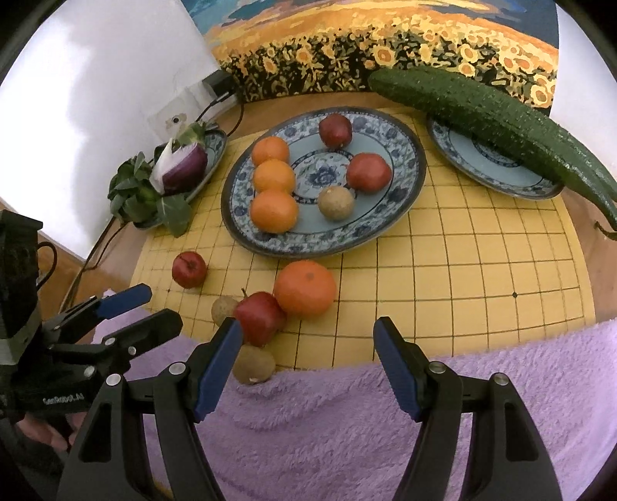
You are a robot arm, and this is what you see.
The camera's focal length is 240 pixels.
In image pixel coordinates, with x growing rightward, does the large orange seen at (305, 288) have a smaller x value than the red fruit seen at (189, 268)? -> No.
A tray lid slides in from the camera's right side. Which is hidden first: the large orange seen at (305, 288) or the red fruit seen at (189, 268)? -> The large orange.
